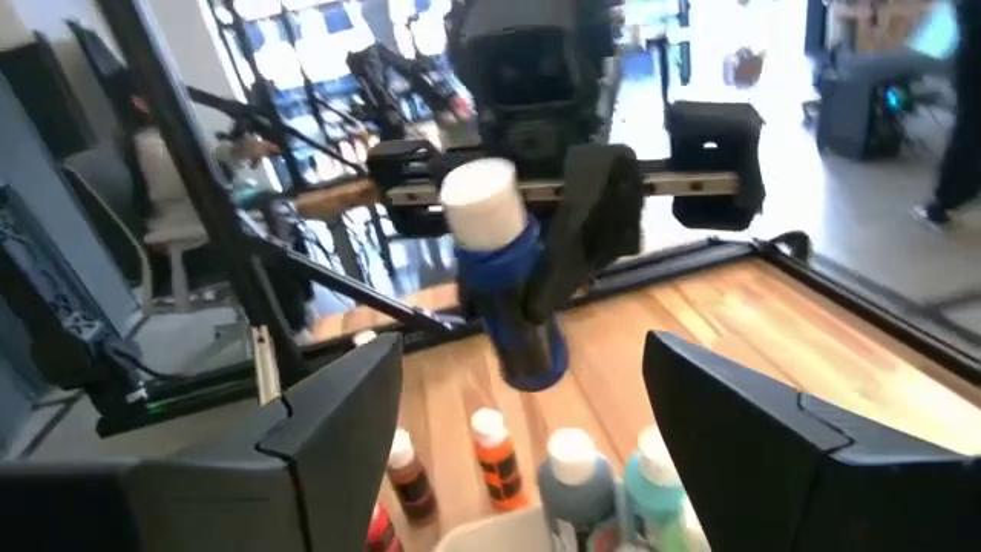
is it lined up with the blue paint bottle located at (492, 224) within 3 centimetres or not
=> yes
